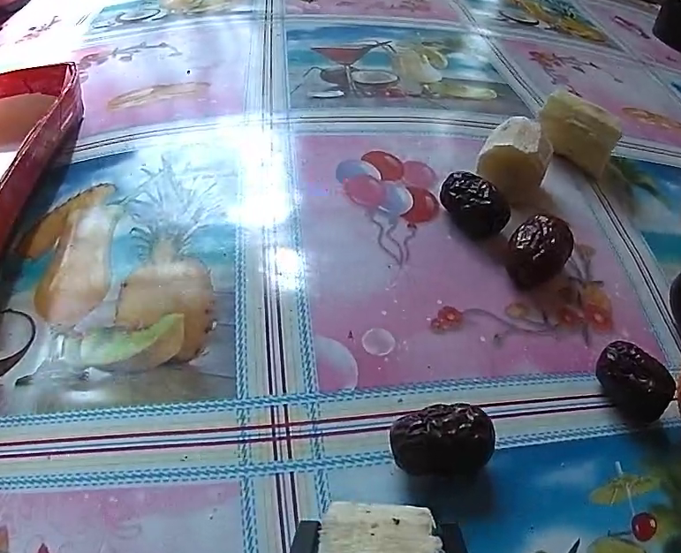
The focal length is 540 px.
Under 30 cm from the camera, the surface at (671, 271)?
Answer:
yes
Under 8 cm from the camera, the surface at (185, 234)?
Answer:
no
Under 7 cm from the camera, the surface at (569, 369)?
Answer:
no
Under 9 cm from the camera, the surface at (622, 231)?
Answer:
no
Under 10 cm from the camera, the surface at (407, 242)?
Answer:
no
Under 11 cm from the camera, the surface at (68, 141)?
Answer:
no
